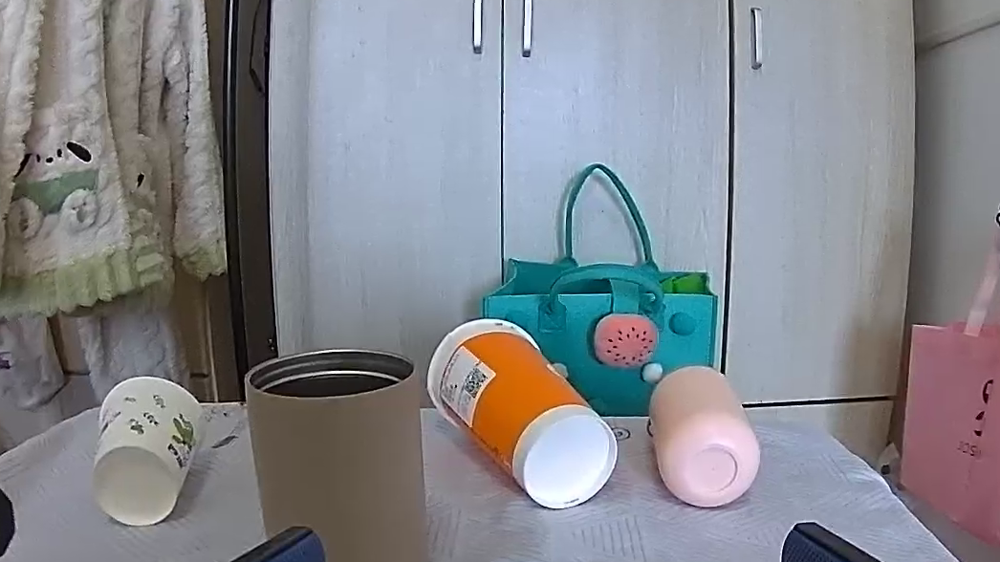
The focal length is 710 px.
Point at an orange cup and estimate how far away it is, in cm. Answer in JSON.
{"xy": [517, 410], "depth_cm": 40.2}
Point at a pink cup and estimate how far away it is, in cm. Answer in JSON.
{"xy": [702, 434], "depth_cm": 39.0}
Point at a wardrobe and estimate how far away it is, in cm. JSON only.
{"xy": [590, 40], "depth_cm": 97.5}
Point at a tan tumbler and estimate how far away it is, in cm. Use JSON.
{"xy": [337, 478], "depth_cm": 26.9}
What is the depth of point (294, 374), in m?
0.303
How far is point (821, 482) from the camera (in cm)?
43.6
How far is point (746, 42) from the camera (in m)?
0.994
